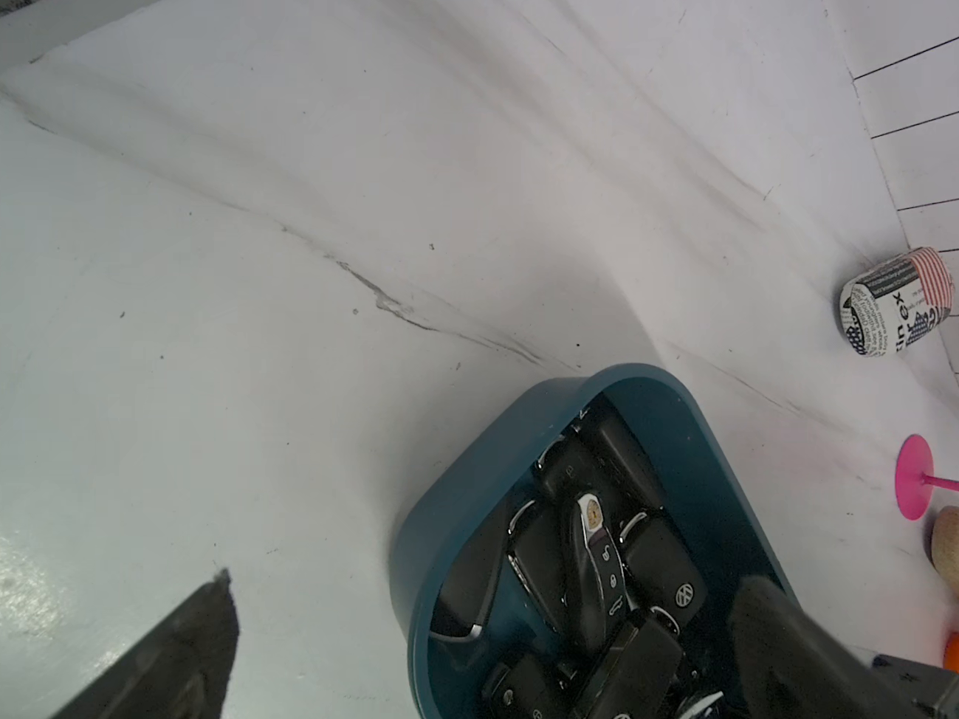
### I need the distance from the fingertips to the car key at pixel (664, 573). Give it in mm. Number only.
211

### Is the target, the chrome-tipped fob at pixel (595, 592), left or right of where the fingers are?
right

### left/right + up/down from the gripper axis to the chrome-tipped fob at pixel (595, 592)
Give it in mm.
57 right and 126 down

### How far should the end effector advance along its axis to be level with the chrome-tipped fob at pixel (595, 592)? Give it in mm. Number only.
94

